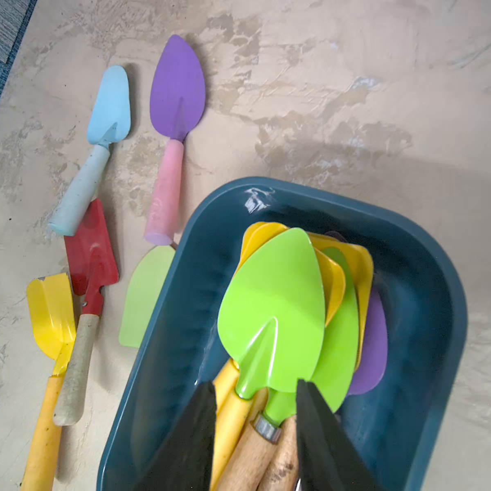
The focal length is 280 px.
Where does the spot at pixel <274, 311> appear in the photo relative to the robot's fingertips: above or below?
Above.
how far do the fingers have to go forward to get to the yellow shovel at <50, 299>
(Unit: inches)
7.2 inches.
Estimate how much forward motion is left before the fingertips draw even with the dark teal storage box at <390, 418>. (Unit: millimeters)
46 millimeters.
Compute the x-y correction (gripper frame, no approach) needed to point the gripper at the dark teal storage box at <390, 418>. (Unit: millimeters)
Right 84 millimeters, down 79 millimeters.
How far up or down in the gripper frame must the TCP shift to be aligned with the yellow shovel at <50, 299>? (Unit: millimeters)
Down 100 millimeters.
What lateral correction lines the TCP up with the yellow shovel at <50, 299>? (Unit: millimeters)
Left 226 millimeters.
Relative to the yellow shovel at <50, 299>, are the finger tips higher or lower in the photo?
Lower.
